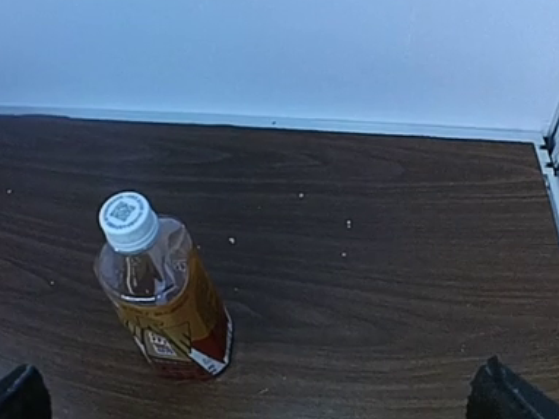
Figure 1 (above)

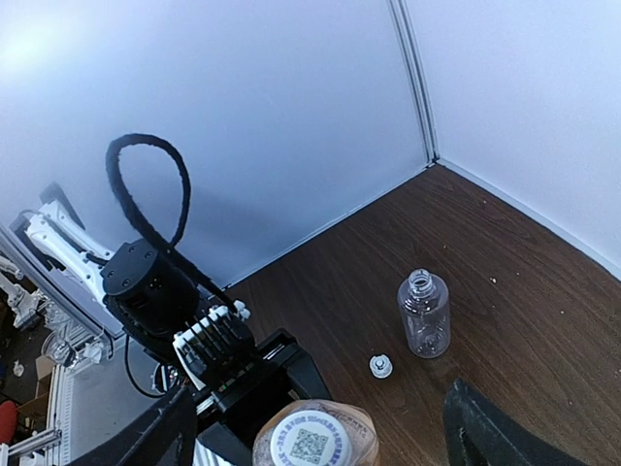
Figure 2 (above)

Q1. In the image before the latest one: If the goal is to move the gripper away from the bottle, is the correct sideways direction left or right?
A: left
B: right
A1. B

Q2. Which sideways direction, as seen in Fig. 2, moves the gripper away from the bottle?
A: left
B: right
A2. A

